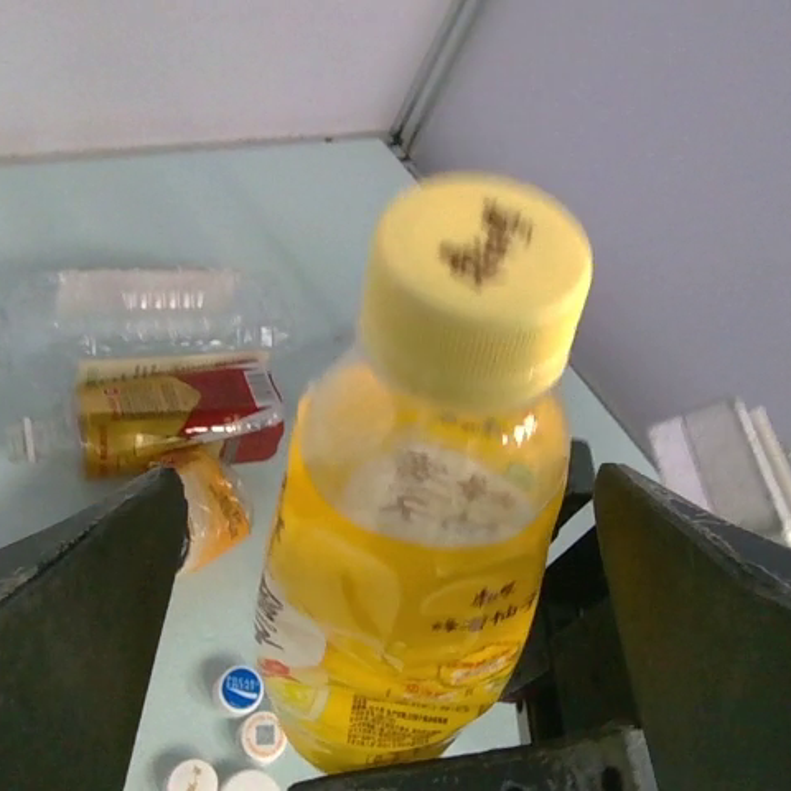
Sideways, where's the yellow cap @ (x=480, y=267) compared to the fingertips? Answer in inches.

Right: 0.5 in

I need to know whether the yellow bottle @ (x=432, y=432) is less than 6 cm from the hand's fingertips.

Yes

